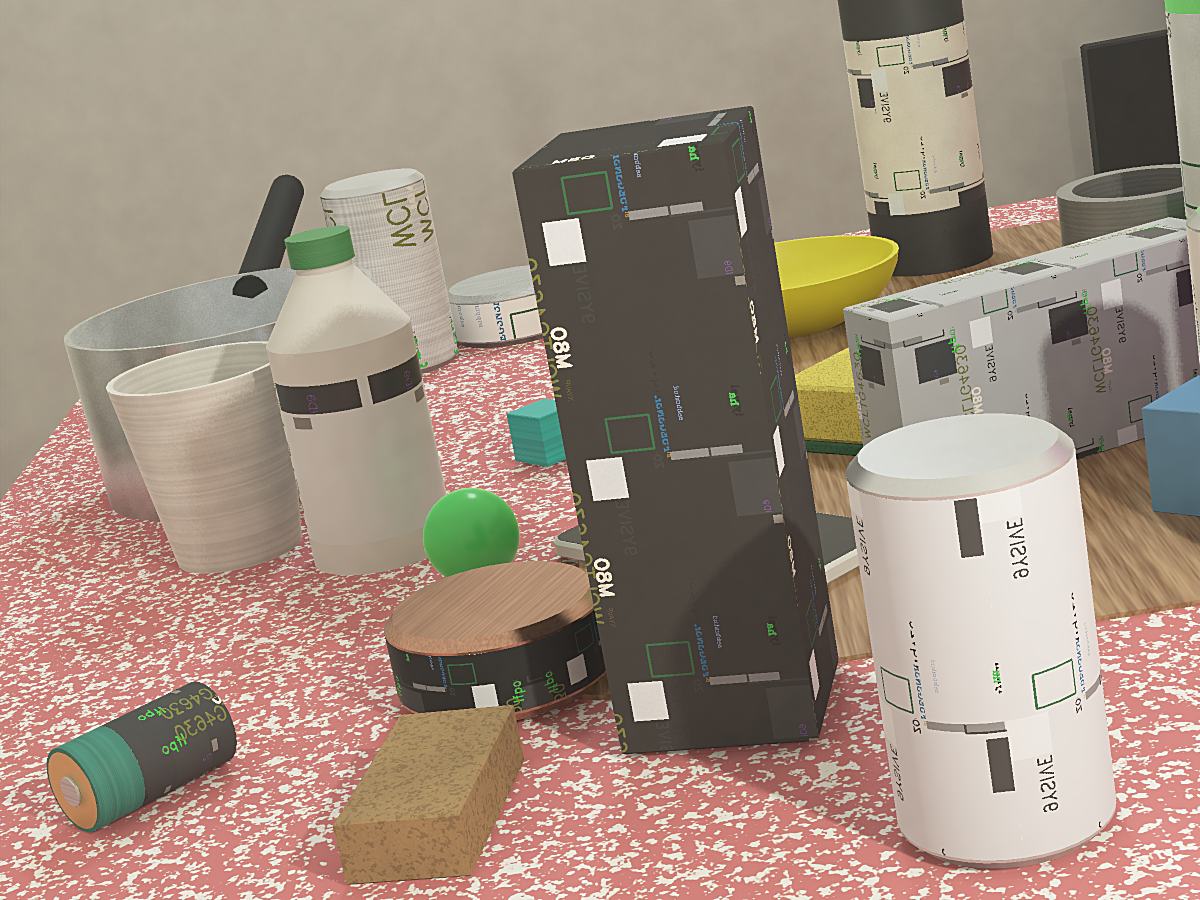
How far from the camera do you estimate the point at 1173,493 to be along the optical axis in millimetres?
870

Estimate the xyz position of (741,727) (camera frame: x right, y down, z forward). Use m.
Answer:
(0.048, 0.095, 0.731)

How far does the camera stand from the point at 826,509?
3.131 ft

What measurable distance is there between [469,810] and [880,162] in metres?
0.75

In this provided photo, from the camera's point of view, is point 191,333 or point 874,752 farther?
point 191,333

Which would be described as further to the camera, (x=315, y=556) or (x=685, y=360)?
(x=315, y=556)

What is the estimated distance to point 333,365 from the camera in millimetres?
958

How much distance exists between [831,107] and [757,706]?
3083mm

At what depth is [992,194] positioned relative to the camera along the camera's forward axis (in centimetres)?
379.7

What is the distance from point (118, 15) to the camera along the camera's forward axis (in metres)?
3.50

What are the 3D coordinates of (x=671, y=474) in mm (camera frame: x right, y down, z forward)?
(24, 8, 707)

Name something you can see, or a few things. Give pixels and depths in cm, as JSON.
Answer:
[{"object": "can", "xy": [398, 252], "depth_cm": 131.7}, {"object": "box", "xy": [682, 429], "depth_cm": 70.1}]

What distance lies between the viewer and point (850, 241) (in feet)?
4.32

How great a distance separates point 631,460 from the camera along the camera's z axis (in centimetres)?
70.8

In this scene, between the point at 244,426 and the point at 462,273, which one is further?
the point at 462,273

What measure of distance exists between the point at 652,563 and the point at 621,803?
81 millimetres

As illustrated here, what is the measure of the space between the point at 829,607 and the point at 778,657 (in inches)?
2.59

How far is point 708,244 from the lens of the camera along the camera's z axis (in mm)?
680
